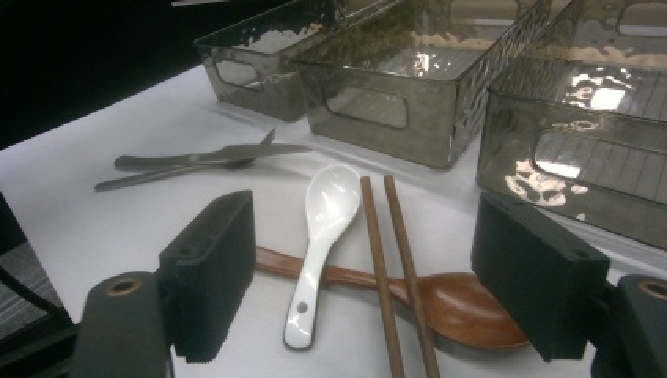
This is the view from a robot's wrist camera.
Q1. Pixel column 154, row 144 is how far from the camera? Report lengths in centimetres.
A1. It's 39.0 centimetres away.

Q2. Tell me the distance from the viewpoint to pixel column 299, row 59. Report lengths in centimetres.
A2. Approximately 30.9 centimetres.

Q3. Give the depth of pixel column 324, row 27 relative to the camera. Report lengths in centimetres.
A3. The camera is 56.8 centimetres from pixel column 324, row 27.

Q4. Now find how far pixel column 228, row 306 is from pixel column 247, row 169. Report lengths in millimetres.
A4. Around 254 millimetres, point to point.

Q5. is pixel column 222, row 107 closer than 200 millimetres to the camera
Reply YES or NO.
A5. NO

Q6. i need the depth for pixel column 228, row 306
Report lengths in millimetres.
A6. Around 79 millimetres.

